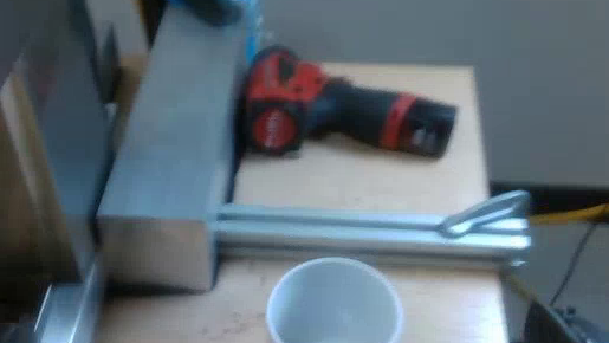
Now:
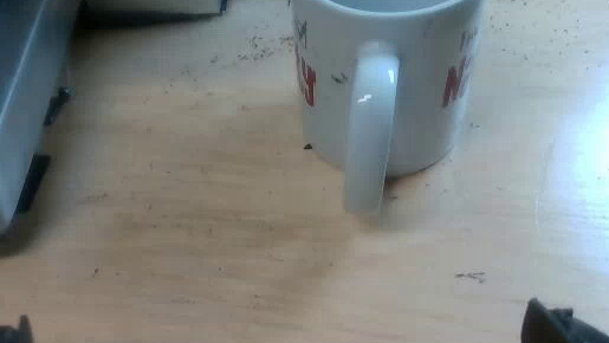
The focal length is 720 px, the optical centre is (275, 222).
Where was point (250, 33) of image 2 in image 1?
[232, 308]
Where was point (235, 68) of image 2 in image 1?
[220, 339]
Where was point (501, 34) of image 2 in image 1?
[418, 325]
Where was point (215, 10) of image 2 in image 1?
[208, 287]
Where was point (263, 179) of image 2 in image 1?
out of view
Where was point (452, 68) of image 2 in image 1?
out of view
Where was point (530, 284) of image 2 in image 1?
out of view
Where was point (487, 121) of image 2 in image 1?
out of view
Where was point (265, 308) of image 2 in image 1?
out of view
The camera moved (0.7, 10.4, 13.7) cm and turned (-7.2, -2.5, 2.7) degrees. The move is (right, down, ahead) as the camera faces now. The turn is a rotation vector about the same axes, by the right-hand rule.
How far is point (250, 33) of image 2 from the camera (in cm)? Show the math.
Match in image 1: (232, 308)
Lens distortion: small
With the camera's turn undone = (232, 308) rotated by (7.2, 2.5, -2.7) degrees = (266, 218)
Disparity in y = 218 - 33 = 185 px
Pixels from centre = 218 - 222 = -4 px
Depth = (focal length * move down - pixels from centre * move ahead) / disparity = (720 * 10.4 - (-4) * 13.7) / 185 = (7488 - (-54.8)) / 185 = 7542.8 / 185 = 40.8 cm
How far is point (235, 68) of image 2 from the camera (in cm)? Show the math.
Match in image 1: (220, 339)
Lens distortion: small
With the camera's turn undone = (220, 339) rotated by (7.2, 2.5, -2.7) degrees = (255, 249)
Disparity in y = 249 - 68 = 181 px
Pixels from centre = 249 - 222 = 27 px
Depth = (focal length * move down - pixels from centre * move ahead) / disparity = (720 * 10.4 - 27 * 13.7) / 181 = (7488 - 369.9) / 181 = 7118.1 / 181 = 39.3 cm
